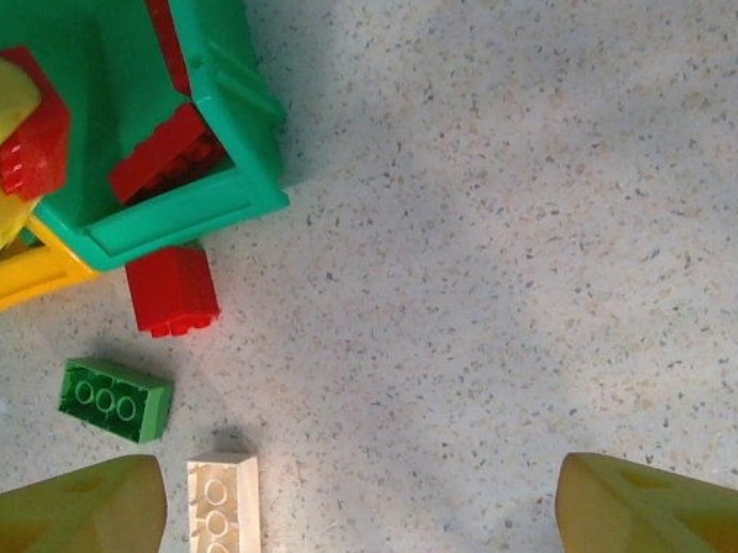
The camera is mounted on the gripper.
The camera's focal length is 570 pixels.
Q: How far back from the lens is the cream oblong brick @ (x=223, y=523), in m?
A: about 0.289 m
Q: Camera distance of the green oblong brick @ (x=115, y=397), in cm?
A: about 31.6 cm
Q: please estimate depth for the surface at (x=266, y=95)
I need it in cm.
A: about 28.8 cm
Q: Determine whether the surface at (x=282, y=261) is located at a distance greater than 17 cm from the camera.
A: yes
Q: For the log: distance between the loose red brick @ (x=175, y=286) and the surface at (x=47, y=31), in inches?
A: about 6.7 in
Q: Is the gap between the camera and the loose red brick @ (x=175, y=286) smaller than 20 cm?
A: no
